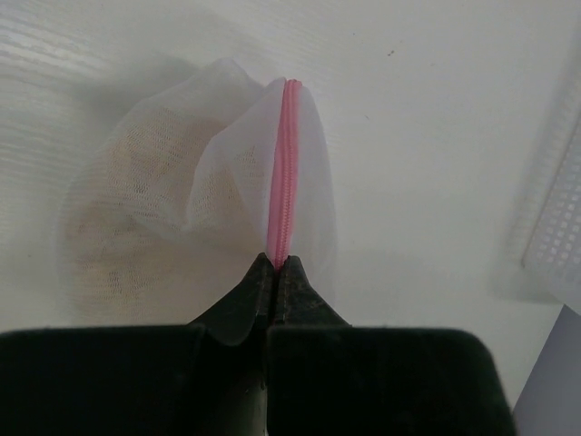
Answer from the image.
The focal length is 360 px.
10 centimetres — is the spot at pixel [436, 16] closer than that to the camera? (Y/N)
N
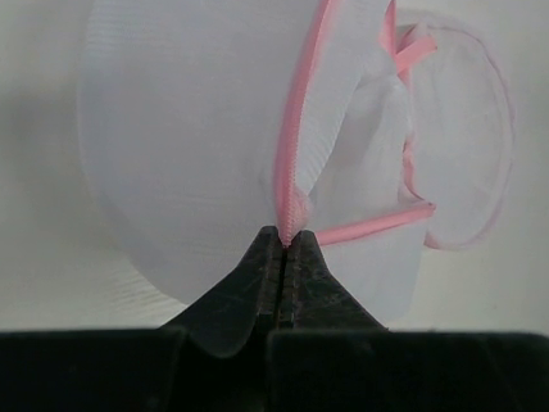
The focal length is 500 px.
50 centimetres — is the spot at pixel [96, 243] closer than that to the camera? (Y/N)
Y
